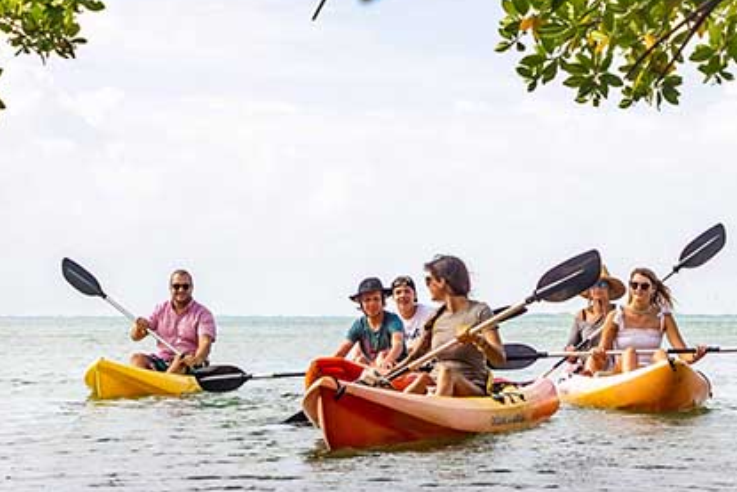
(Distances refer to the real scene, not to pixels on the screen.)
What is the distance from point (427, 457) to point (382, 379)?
171cm

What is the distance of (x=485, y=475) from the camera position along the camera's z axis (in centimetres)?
1081

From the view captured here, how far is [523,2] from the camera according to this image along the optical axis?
841 centimetres

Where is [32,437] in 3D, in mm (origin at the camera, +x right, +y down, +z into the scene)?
(-3293, 1885, 15189)

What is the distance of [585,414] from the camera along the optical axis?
16.5 meters

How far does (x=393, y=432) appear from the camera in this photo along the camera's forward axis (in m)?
12.7

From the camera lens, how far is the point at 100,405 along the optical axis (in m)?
19.5

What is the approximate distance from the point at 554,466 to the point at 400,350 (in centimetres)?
387

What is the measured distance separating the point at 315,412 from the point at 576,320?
24.4ft

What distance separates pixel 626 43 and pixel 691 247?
23.1ft

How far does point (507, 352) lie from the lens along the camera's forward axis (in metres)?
17.1

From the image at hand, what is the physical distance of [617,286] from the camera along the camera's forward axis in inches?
703

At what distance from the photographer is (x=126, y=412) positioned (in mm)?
17928

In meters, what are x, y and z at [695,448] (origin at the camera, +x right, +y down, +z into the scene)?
(2.77, 1.72, 12.98)

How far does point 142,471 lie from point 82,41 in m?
3.85

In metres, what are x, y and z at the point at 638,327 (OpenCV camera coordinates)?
(3.09, 0.94, 17.60)

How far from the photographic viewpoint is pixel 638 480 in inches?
413

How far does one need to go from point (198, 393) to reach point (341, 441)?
8115mm
